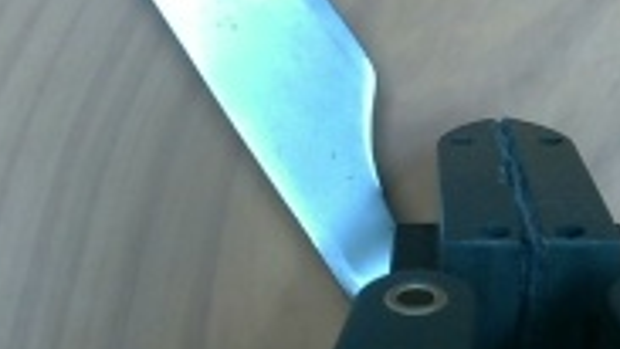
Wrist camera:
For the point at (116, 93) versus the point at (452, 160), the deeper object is the point at (116, 93).
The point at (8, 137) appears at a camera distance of 113 mm.
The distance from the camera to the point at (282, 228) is 110 mm.
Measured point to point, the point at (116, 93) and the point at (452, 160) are 50 mm apart.
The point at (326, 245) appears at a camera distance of 108 mm.
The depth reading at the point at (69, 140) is 113 mm.
